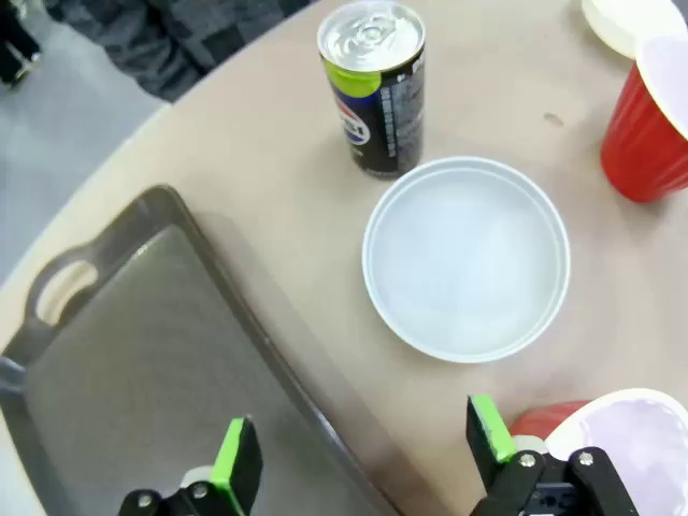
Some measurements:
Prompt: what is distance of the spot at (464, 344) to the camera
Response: 22.5 cm

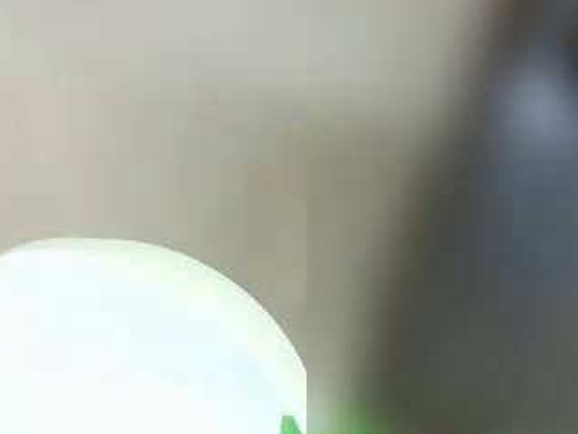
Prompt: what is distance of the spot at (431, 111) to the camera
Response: 30.3 cm

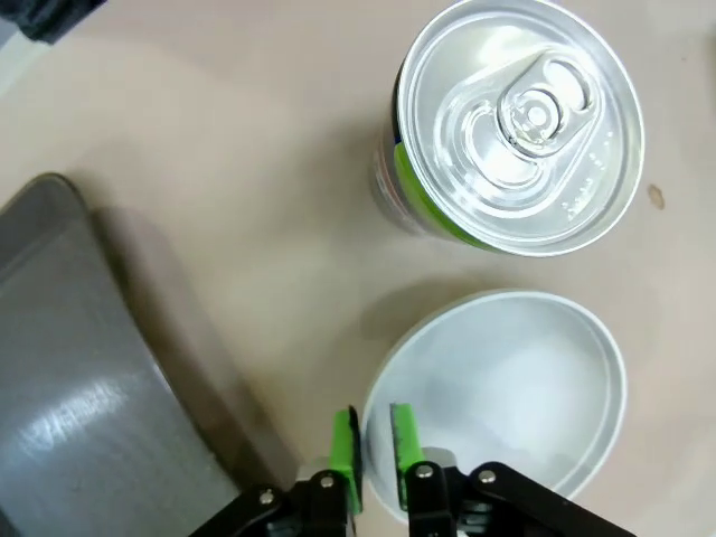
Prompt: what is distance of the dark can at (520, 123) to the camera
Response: 6.3 cm

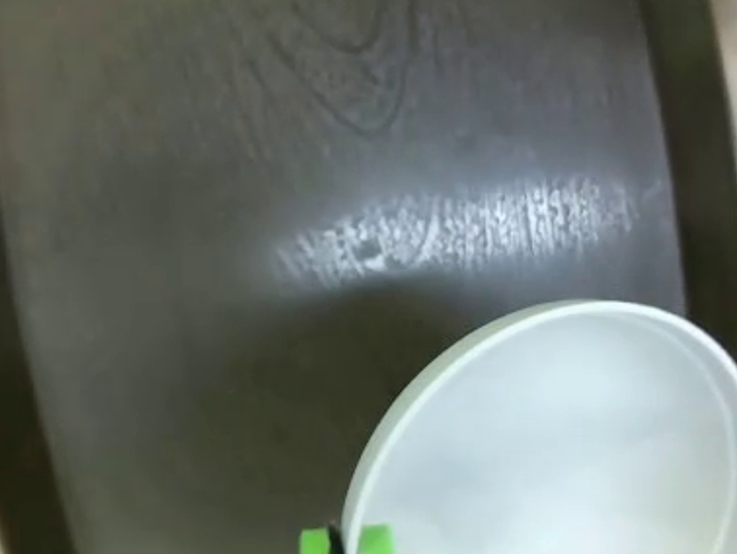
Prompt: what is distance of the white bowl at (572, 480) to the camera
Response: 16.0 cm

